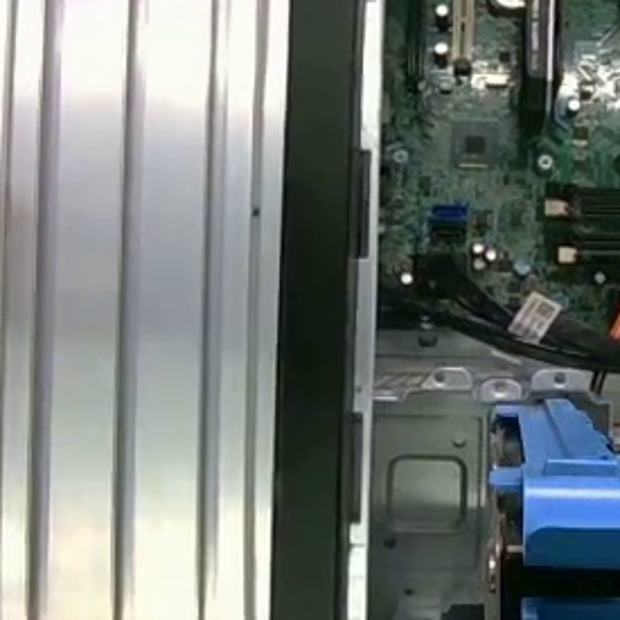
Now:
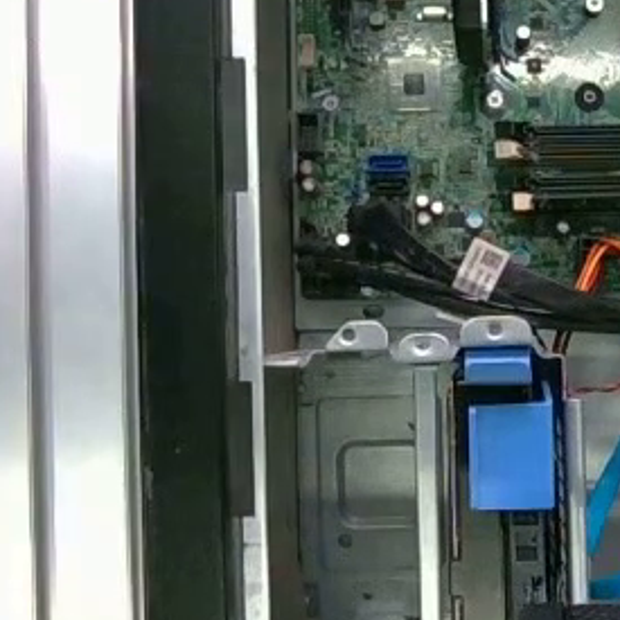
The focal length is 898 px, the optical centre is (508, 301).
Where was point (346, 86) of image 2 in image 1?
[415, 142]
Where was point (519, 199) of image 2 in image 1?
[564, 253]
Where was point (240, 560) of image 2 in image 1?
[347, 557]
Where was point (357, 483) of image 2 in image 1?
[403, 491]
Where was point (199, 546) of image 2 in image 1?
[316, 545]
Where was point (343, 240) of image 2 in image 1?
[407, 278]
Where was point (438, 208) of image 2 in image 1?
[491, 255]
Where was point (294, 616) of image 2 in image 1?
hidden
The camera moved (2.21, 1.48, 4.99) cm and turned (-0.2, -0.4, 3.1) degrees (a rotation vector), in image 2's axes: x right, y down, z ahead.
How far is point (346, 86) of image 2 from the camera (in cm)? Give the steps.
In image 1: (415, 142)
Lens distortion: small
Without the rotation = (415, 142) rotated by (0.2, 0.4, -3.1) degrees = (413, 144)
Parallax in x = 413 - 346 = 67 px
Pixels from centre = 413 - 508 = -95 px
Depth = (focal length × move right - pixels from centre × move ahead) / parallax = (898 × 2.21 - (-95) × 4.99) / 67 = (1984.58 - (-474.05)) / 67 = 2458.63 / 67 = 36.7 cm
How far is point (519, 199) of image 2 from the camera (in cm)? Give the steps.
In image 1: (564, 253)
Lens distortion: small
Without the rotation = (564, 253) rotated by (0.2, 0.4, -3.1) degrees = (568, 247)
Parallax in x = 568 - 519 = 49 px
Pixels from centre = 568 - 508 = 60 px
Depth = (focal length × move right - pixels from centre × move ahead) / parallax = (898 × 2.21 - 60 × 4.99) / 49 = (1984.58 - 299.4) / 49 = 1685.18 / 49 = 34.4 cm
